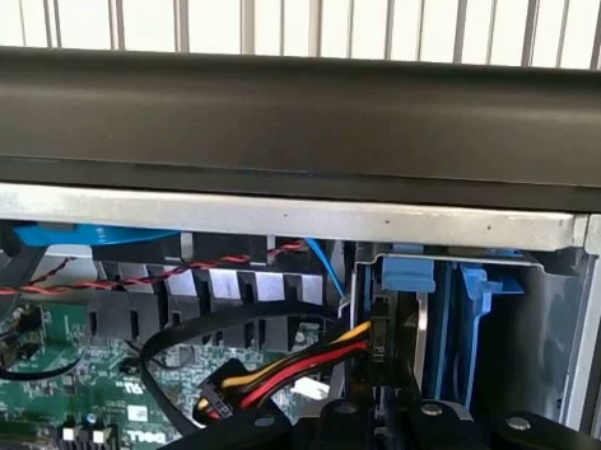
Input: From the camera, how far is the point at (133, 448)? Reply in plain English.
Output: From the lens, the point at (133, 448) is about 355 mm away.
Input: From the camera, how far is the point at (120, 106)? Reply in plain English.
Output: From the lens, the point at (120, 106) is about 141 mm away.
Input: From the camera, how far is the point at (254, 317)? Reply in plain English.
Output: From the lens, the point at (254, 317) is about 231 mm away.
Input: From the camera, how far is the point at (102, 125)? Reply in plain English.
Output: From the lens, the point at (102, 125) is about 142 mm away.
Input: From the camera, how far is the point at (360, 432)? Reply in plain English.
Output: From the lens, the point at (360, 432) is about 94 mm away.
